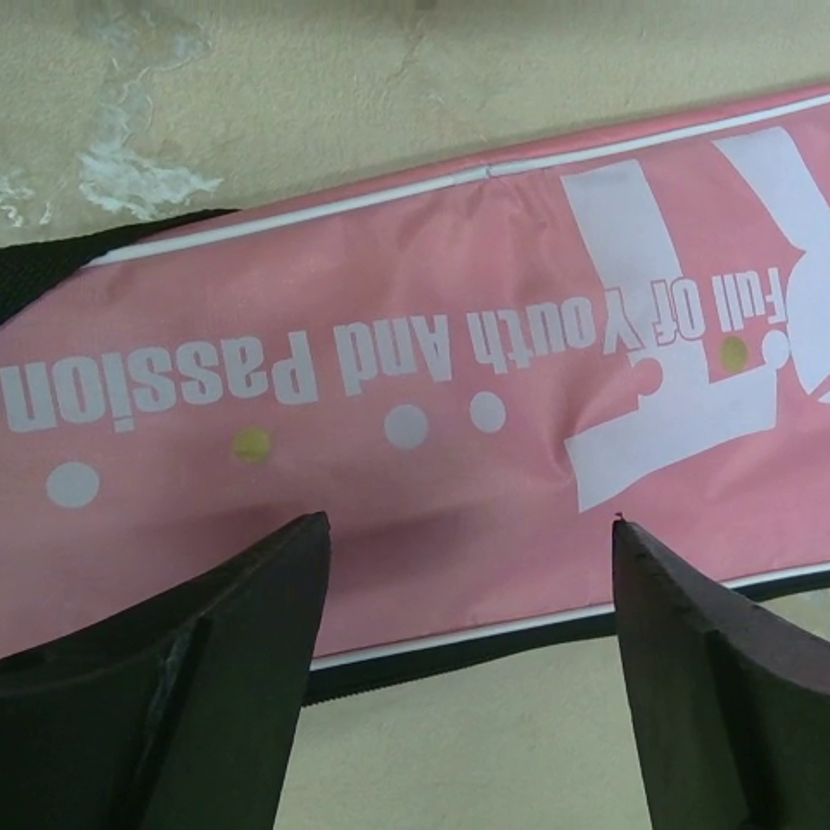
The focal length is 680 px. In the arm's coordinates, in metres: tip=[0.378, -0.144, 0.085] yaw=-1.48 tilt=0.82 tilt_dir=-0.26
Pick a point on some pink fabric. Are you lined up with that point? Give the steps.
Pink fabric: at (754, 332)
Spot straight below the gripper: (418, 494)
Error right in the image ≈ 0.123 m
Error up in the image ≈ 0.049 m
Image right, in the arm's axes = (cos(yaw), sin(yaw)) = (cos(-1.48), sin(-1.48)) = (0.091, -0.996)
Image up, in the arm's axes = (-sin(yaw), cos(yaw)) = (0.996, 0.091)
Move = error right × image right + error up × image up = 0.123 × (0.091, -0.996) + 0.049 × (0.996, 0.091) = (0.060, -0.118) m
Goal = tip + move = (0.378, -0.144) + (0.060, -0.118) = (0.438, -0.262) m
Length of the move = √(0.060² + (-0.118)²) = 0.132 m
Lined up (within 0.02 m)? 0.132 ≥ 0.02, so no
